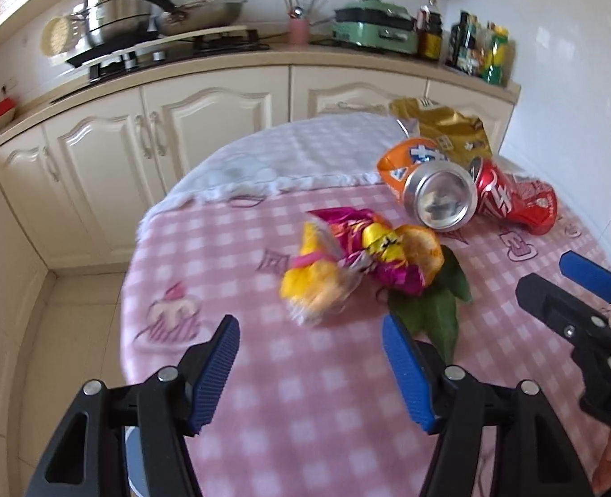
Point <104, 128> is how far from the camera?
A. 60cm
B. 106cm

A

Is point <381, 120> at a shallower depth than point <429, 163>?
A. No
B. Yes

A

What's the camera's distance to point <426, 78>?
A. 126cm
B. 64cm

B

Which one is farther, camera-wise: point <518, 238> or point <165, 57>?
A. point <518, 238>
B. point <165, 57>

B

What distance separates point <150, 72> from the camera?
A. 196cm
B. 52cm
C. 101cm

B

How far from point <429, 163> is point <518, 238>?
A. 15cm
B. 25cm

A

What's the distance between point <426, 78> and point <150, 72>?
A. 77cm
B. 25cm
C. 44cm

A

How far apart are point <104, 128> and point <165, 57> in real space, point to point?
A. 59cm
B. 27cm
C. 271cm
D. 126cm

B

